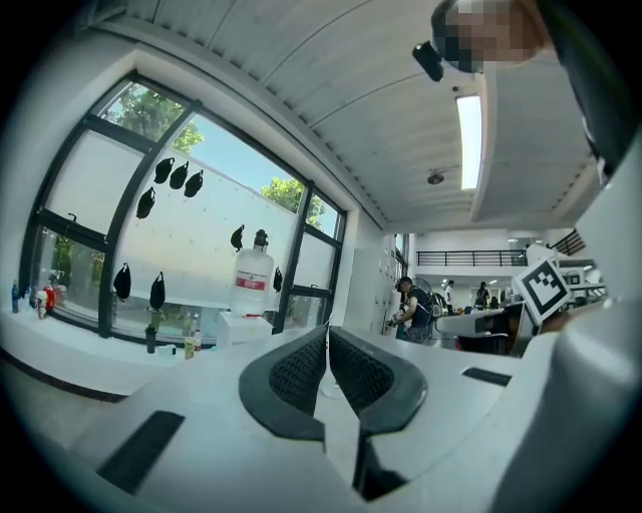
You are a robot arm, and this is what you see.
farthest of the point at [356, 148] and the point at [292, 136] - The point at [356, 148].
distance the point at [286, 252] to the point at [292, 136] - 137 centimeters.
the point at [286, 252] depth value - 182 centimeters.
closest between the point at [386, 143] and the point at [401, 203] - The point at [386, 143].
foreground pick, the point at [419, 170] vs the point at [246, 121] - The point at [246, 121].
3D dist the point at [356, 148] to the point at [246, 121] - 132 centimeters.
